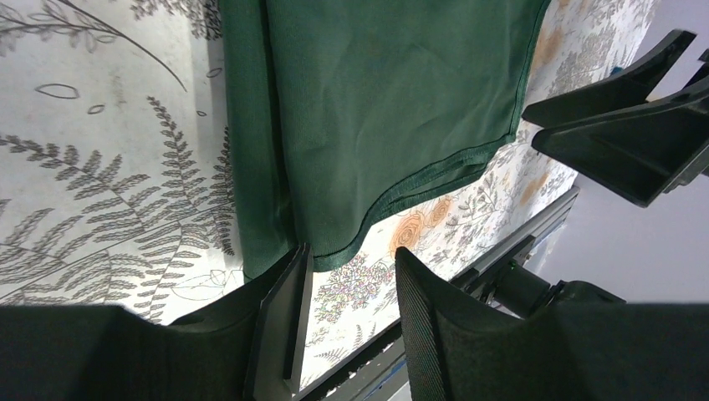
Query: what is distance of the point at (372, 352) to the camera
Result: 343mm
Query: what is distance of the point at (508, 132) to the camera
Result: 290mm
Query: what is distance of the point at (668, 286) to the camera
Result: 650mm
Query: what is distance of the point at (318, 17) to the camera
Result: 134mm
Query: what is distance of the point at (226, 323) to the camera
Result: 68mm
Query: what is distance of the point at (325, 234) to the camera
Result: 173mm
